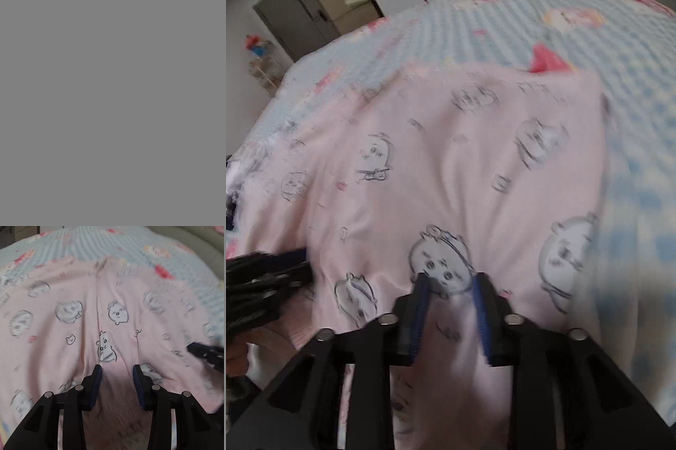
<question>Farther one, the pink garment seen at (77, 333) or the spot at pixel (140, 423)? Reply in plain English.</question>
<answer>Between the pink garment seen at (77, 333) and the spot at pixel (140, 423), the greater distance from the camera belongs to the pink garment seen at (77, 333).</answer>
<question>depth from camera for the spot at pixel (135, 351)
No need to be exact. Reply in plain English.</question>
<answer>The distance between the lens and the spot at pixel (135, 351) is 5 in.</answer>
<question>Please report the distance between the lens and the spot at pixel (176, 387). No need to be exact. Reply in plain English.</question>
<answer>In camera coordinates, the spot at pixel (176, 387) has a depth of 4 in.</answer>
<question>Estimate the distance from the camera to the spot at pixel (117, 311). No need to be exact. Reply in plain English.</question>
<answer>The distance between the lens and the spot at pixel (117, 311) is 6 in.</answer>
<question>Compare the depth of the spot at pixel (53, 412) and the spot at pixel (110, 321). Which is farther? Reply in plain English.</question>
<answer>Out of the spot at pixel (53, 412) and the spot at pixel (110, 321), the one further from the camera is the spot at pixel (110, 321).</answer>
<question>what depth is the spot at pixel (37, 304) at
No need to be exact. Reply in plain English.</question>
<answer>Measured from the camera, the spot at pixel (37, 304) is 5 in away.</answer>
